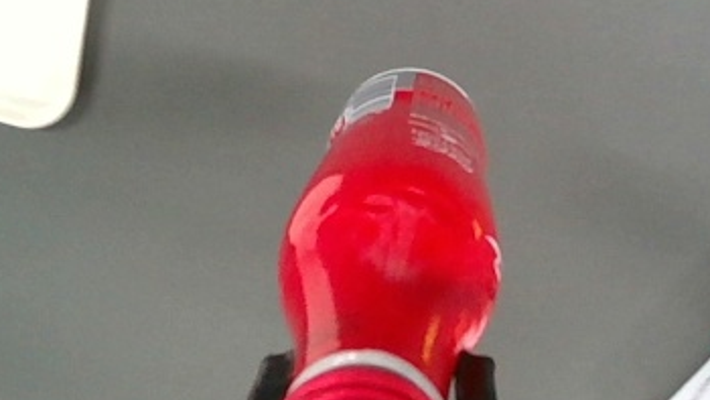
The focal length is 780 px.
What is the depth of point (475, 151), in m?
0.240
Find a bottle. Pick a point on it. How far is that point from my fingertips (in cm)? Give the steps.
Where the fingertips would meet: pixel (368, 399), depth ≈ 15.5 cm
Bottle: pixel (388, 232), depth ≈ 16.9 cm
Ahead = object depth − fingertip depth = 16.9 − 15.5 = 1.4 cm
Right of the fingertips ≈ 0.3 cm
Down from the fingertips ≈ -3.1 cm
Total distance = √(ahead² + right² + down²) = √(1.4² + 0.3² + (-3.1)²) = 3.4 cm
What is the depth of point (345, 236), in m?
0.170
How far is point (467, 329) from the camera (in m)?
0.165
